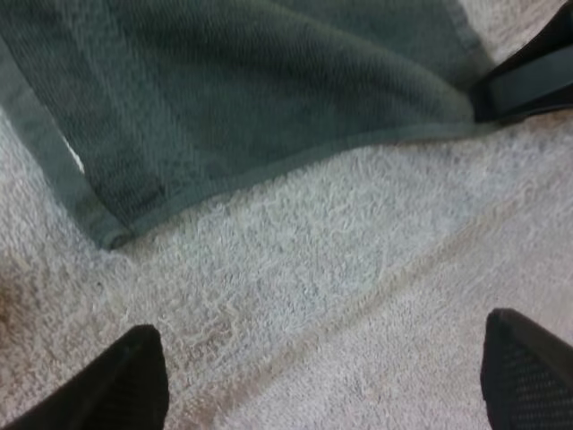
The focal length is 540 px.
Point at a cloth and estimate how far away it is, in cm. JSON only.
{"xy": [152, 107], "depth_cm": 25.4}
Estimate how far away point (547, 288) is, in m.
0.30
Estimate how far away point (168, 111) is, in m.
0.26
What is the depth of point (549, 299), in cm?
30.3
